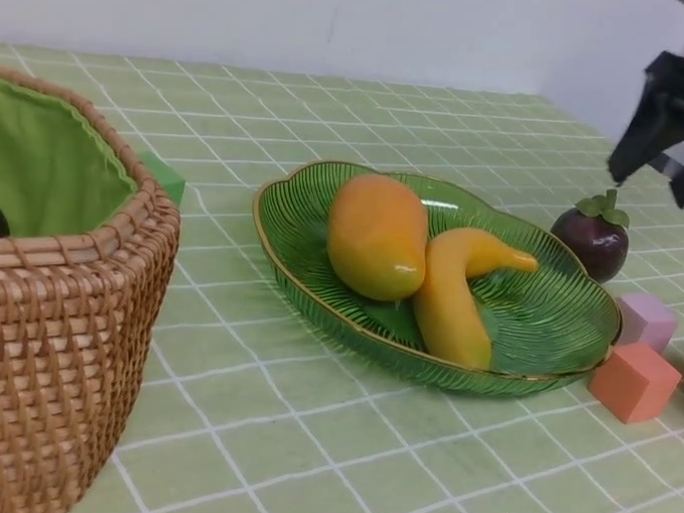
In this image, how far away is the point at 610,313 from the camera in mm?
564

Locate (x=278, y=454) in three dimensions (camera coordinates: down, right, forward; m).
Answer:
(0.094, -0.030, 0.432)

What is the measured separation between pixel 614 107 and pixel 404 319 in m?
0.773

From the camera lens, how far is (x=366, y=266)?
20.42 inches

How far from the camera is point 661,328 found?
57.7 centimetres

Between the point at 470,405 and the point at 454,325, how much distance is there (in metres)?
0.048

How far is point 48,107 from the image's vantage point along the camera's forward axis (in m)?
0.385

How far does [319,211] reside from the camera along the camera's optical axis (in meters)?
0.616

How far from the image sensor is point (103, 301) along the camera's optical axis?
30.1 cm

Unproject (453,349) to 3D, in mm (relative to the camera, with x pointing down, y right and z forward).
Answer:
(51, 62, 497)

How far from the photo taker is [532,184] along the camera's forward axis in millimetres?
842

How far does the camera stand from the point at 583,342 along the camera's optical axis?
55.6 centimetres

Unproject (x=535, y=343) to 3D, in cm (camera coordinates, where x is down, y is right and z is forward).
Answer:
(5.5, 12.2, 56.5)

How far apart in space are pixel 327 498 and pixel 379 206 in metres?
0.189

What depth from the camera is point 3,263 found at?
287 mm
